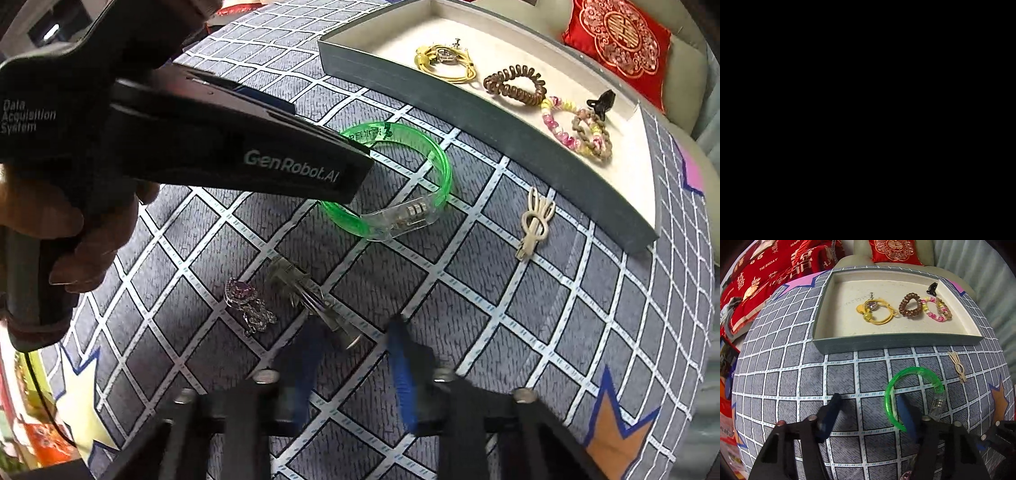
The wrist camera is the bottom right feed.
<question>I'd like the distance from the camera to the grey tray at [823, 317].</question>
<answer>roughly 147 mm</answer>
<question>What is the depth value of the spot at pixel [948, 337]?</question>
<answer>roughly 127 mm</answer>
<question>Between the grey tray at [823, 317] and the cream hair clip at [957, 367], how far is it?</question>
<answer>roughly 216 mm</answer>
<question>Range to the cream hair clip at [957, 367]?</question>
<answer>roughly 138 mm</answer>
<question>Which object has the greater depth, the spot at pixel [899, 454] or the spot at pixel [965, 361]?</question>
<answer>the spot at pixel [965, 361]</answer>
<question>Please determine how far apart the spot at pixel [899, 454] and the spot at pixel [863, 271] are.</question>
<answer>roughly 344 mm</answer>
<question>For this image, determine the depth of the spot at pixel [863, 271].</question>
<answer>roughly 199 mm</answer>
